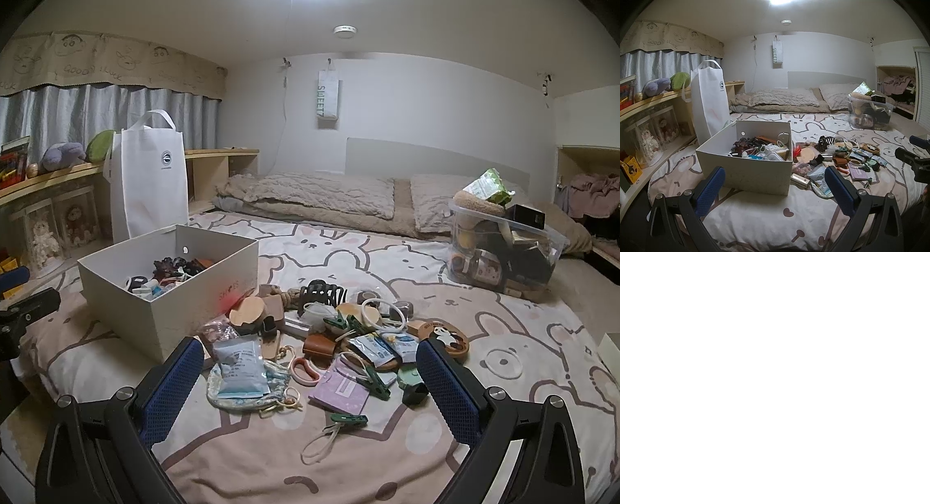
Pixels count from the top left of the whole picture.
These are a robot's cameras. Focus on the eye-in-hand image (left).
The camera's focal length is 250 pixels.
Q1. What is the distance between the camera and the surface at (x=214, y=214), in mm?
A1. 1041 millimetres

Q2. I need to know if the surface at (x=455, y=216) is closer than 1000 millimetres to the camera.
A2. yes

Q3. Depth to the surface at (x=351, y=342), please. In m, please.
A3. 0.345 metres

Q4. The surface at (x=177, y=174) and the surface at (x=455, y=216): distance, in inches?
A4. 32.4 inches

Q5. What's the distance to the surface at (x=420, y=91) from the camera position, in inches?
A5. 43.6 inches

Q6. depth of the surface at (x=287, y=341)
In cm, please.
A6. 38.9 centimetres

